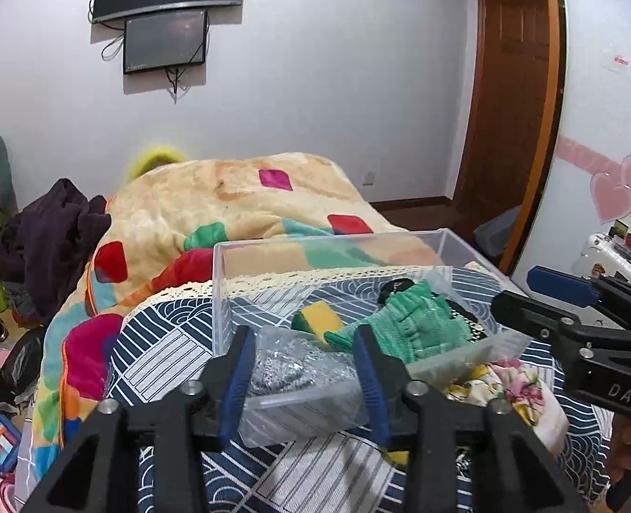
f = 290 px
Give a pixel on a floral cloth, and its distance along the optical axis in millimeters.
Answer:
(503,385), 167 millimetres
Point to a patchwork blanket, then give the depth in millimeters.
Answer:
(249,206), 606 millimetres
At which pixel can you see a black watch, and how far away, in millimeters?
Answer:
Not in frame
